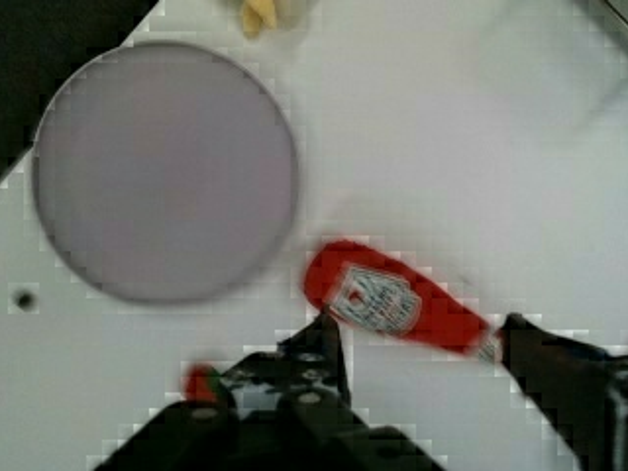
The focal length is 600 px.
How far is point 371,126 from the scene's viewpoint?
0.576 metres

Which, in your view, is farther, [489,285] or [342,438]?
[489,285]

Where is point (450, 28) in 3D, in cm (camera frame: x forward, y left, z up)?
(58.1, -13.0, 19.8)

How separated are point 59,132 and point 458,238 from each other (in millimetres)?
379

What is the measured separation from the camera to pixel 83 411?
1.838 ft

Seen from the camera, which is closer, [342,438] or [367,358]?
[342,438]

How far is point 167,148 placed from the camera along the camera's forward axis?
549 millimetres

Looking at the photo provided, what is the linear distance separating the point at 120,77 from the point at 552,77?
1.336ft

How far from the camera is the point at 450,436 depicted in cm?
58.4

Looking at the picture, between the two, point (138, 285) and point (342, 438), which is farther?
point (138, 285)

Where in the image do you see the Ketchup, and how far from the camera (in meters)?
[393, 303], 0.549 meters

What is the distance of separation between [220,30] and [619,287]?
45.0 cm

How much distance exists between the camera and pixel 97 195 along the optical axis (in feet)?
1.778

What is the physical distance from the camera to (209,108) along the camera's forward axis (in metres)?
0.549

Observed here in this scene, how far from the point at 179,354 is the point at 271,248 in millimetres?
131

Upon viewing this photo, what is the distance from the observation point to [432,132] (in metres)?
0.581

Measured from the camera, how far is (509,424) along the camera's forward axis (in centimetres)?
58.7

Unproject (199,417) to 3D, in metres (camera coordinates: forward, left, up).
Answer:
(0.103, 0.019, -0.031)
